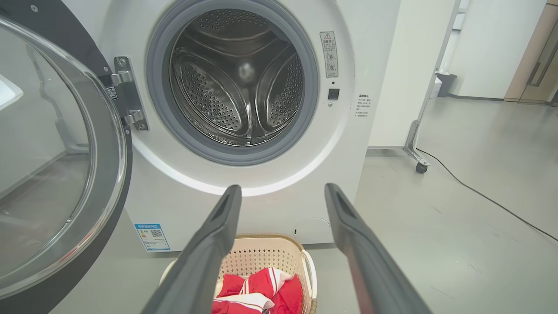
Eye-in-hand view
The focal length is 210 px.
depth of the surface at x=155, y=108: 0.41 m.
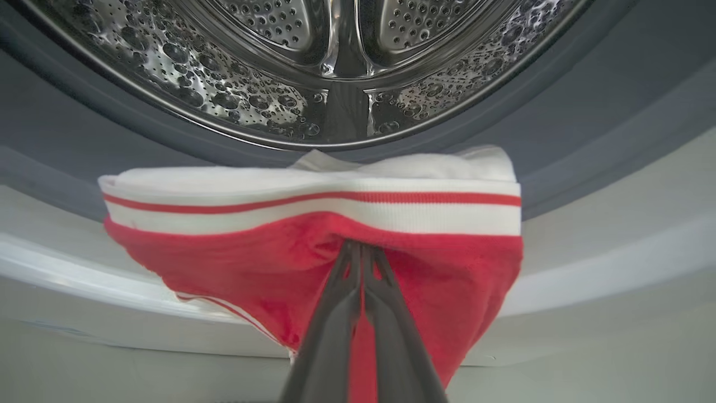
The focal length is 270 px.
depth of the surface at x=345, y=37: 0.37 m.
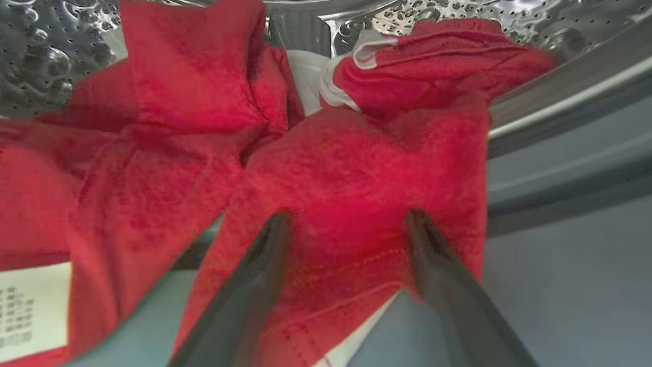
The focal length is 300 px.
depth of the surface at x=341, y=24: 0.29 m.
